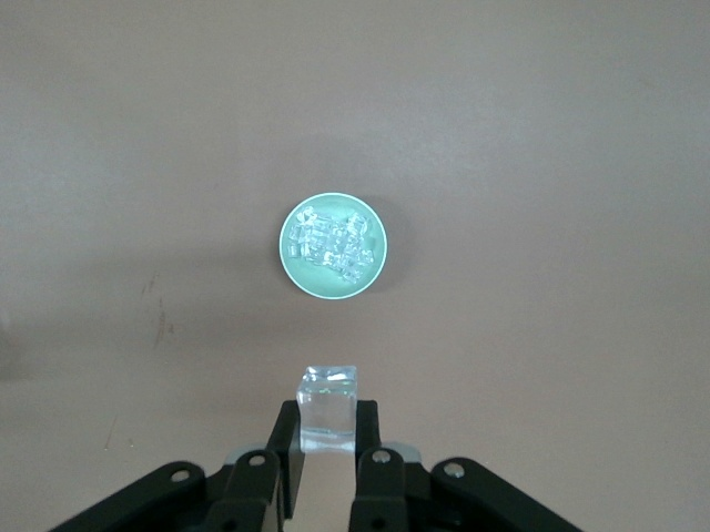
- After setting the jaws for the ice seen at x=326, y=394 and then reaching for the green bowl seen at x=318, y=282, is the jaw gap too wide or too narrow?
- too narrow
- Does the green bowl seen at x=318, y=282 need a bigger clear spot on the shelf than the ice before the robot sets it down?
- yes
